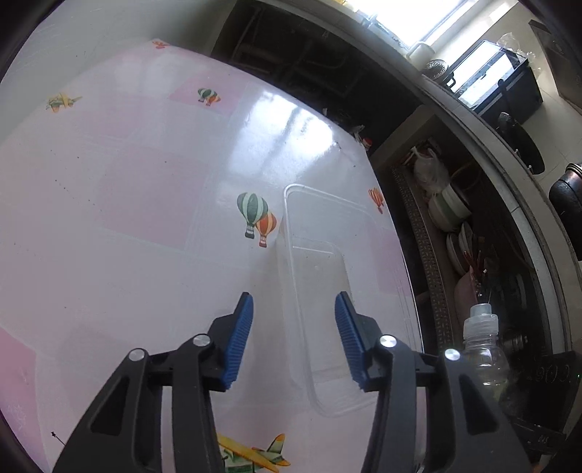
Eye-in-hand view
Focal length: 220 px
Where in the image do you see the table, and how far from the camera (in inches)?
Answer:
(127, 199), 5.5 in
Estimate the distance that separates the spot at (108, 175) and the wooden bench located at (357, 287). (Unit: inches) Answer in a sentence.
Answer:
There isn't a wooden bench in this view.
